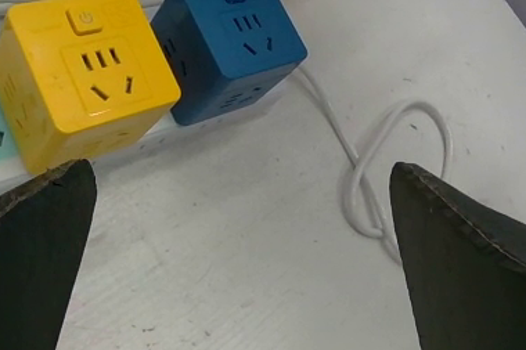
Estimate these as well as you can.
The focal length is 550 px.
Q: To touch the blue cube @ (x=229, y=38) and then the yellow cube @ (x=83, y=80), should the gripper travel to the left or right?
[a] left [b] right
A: a
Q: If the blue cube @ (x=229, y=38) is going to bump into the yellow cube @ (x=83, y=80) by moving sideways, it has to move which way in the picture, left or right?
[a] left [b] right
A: a
